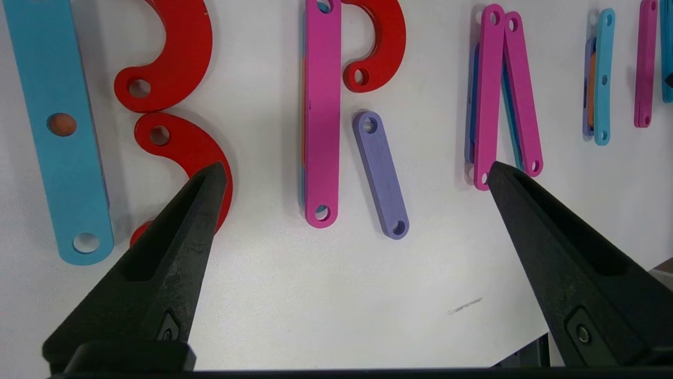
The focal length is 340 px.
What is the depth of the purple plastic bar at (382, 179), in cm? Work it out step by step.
Actual size ≈ 8.6 cm
Opposite edges: (364, 112), (398, 239)
Size in the image = √((398 - 364)² + (239 - 112)²) = 131 px
Depth = focal length · actual size / size in the image = 340 · 8.6 / 131 = 22.3 cm
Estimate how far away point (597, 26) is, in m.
0.298
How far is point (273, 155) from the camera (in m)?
0.189
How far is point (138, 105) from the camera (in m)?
0.151
